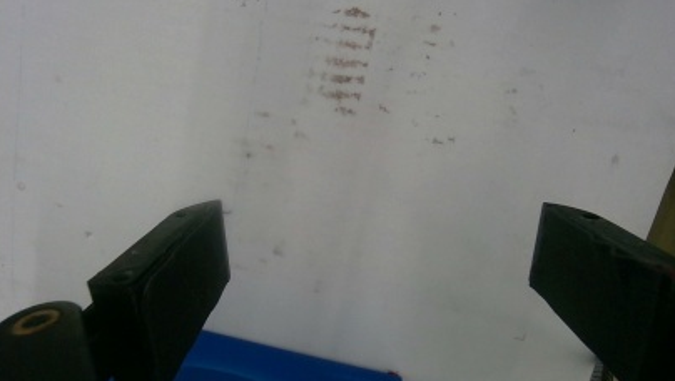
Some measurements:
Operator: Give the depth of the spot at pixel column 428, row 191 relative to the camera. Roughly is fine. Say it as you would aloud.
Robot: twenty-six centimetres
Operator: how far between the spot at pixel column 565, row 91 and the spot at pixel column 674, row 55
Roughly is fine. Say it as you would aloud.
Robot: seven centimetres
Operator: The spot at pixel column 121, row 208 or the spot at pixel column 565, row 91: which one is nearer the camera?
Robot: the spot at pixel column 565, row 91
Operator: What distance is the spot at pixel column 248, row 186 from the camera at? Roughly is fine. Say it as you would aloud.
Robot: twenty-eight centimetres
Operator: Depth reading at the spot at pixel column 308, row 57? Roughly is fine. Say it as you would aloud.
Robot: twenty-six centimetres
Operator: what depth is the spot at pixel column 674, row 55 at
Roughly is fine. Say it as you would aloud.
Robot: twenty-four centimetres
